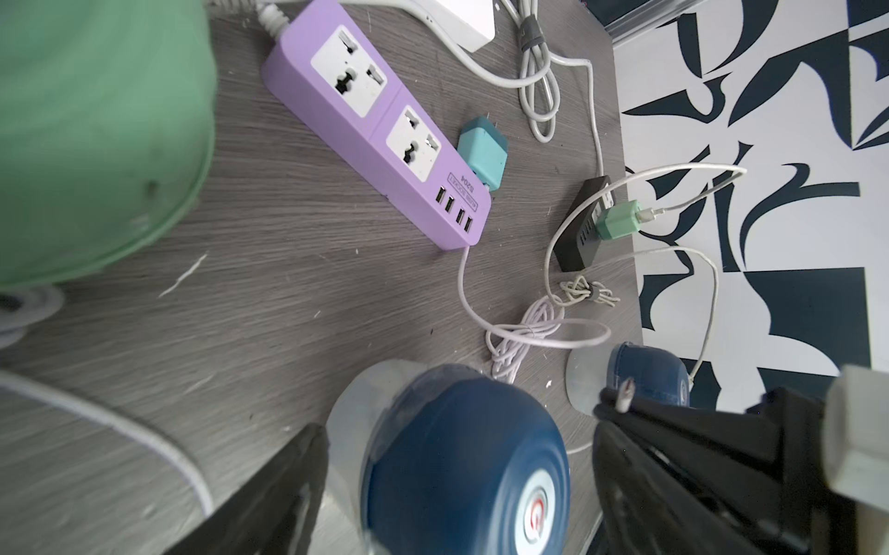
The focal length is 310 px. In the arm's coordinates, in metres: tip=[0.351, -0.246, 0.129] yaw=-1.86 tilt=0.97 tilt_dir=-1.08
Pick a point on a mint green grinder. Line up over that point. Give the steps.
Mint green grinder: at (96, 135)
Where the gripper would land: (309, 387)
Offset right in the picture ≈ -0.079 m
Offset up in the picture ≈ 0.063 m
Picture right, in the arm's axes = (cos(yaw), sin(yaw)) = (cos(-1.86), sin(-1.86)) = (-0.285, -0.958)
Picture up, in the arm's axes = (-sin(yaw), cos(yaw)) = (0.958, -0.285)
Move = offset right * picture right + offset up * picture up = -0.079 * (-0.285, -0.958) + 0.063 * (0.958, -0.285) = (0.083, 0.058) m
New position = tip + move = (0.351, -0.246) + (0.083, 0.058) = (0.434, -0.188) m
Length of the move = sqrt(0.083^2 + 0.058^2) = 0.101 m
Lined up before the move (within 0.02 m)? 0.101 >= 0.02, so no
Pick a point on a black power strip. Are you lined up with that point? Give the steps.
Black power strip: at (581, 225)
Where the gripper would land: (309, 387)
Offset right in the picture ≈ 0.299 m
Offset up in the picture ≈ 0.139 m
Picture right, in the arm's axes = (cos(yaw), sin(yaw)) = (cos(-1.86), sin(-1.86)) = (-0.285, -0.958)
Picture up, in the arm's axes = (-sin(yaw), cos(yaw)) = (0.958, -0.285)
Move = offset right * picture right + offset up * picture up = 0.299 * (-0.285, -0.958) + 0.139 * (0.958, -0.285) = (0.048, -0.326) m
New position = tip + move = (0.351, -0.246) + (0.048, -0.326) = (0.399, -0.572) m
Length of the move = sqrt(0.048^2 + (-0.326)^2) = 0.330 m
Lined up (within 0.02 m)? 0.330 >= 0.02, so no
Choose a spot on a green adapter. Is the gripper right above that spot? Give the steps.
Green adapter: at (618, 221)
Where the gripper would land: (309, 387)
Offset right in the picture ≈ 0.336 m
Offset up in the picture ≈ 0.146 m
Picture right, in the arm's axes = (cos(yaw), sin(yaw)) = (cos(-1.86), sin(-1.86)) = (-0.285, -0.958)
Picture up, in the arm's axes = (-sin(yaw), cos(yaw)) = (0.958, -0.285)
Move = offset right * picture right + offset up * picture up = 0.336 * (-0.285, -0.958) + 0.146 * (0.958, -0.285) = (0.044, -0.363) m
New position = tip + move = (0.351, -0.246) + (0.044, -0.363) = (0.395, -0.609) m
Length of the move = sqrt(0.044^2 + (-0.363)^2) = 0.366 m
Lined up (within 0.02 m)? 0.366 >= 0.02, so no
